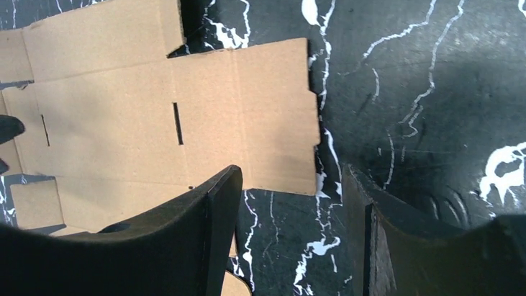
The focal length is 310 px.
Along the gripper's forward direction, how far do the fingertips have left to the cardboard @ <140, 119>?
approx. 79 millimetres
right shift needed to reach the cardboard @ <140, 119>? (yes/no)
no
